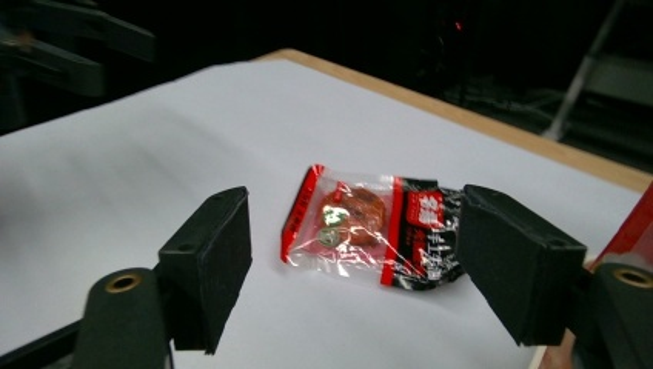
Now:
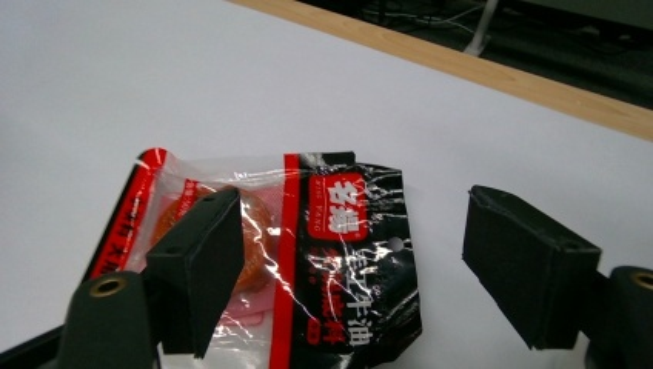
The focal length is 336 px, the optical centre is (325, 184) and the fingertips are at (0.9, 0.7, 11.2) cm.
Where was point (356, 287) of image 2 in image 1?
[434, 251]
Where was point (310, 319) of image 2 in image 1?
[405, 263]
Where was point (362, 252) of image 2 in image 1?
[438, 235]
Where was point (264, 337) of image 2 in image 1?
[378, 268]
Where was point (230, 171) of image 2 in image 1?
[362, 181]
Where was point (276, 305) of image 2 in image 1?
[387, 253]
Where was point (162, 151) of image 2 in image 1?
[322, 166]
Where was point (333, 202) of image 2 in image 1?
[422, 206]
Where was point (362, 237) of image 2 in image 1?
[438, 228]
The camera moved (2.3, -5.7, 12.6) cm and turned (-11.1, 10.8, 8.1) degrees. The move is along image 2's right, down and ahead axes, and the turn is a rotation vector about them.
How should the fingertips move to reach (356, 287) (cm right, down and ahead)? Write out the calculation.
Match in image 1: (434, 251)
Lens distortion: small
Corrected for the turn = (434, 251) rotated by (11.1, -10.8, -8.1) degrees = (370, 173)
Parallax in y = 173 - 287 = -114 px
Pixels from centre = 173 - 184 = -11 px
Depth = (focal length × move down - pixels from centre × move ahead) / parallax = (336 × (-5.7) - (-11) × 12.6) / (-114) = (-1915.2 - (-138.6)) / (-114) = -1776.6 / (-114) = 15.6 cm
Right of the camera = (x - centre x) × depth / focal length = (356 - 325) × 15.6 / 336 = 1.4 cm
Down from the camera = (y - centre y) × depth / focal length = (287 - 184) × 15.6 / 336 = 4.8 cm
From the fingertips = (right, down, depth) - fingertips = (1.4, 4.8, 15.6) - (0.9, 0.7, 11.2) = (0.5, 4.1, 4.4) cm
Between the fingers? no
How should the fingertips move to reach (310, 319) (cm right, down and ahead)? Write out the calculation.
Match in image 1: (405, 263)
Lens distortion: small
Corrected for the turn = (405, 263) rotated by (11.1, -10.8, -8.1) degrees = (344, 188)
Parallax in y = 188 - 319 = -131 px
Pixels from centre = 188 - 184 = 4 px
Depth = (focal length × move down - pixels from centre × move ahead) / parallax = (336 × (-5.7) - 4 × 12.6) / (-131) = (-1915.2 - 50.4) / (-131) = -1965.6 / (-131) = 15.0 cm
Right of the camera = (x - centre x) × depth / focal length = (310 - 325) × 15.0 / 336 = -0.7 cm
Down from the camera = (y - centre y) × depth / focal length = (319 - 184) × 15.0 / 336 = 6.0 cm
From the fingertips = (right, down, depth) - fingertips = (-0.7, 6.0, 15.0) - (0.9, 0.7, 11.2) = (-1.6, 5.3, 3.8) cm
Between the fingers? no
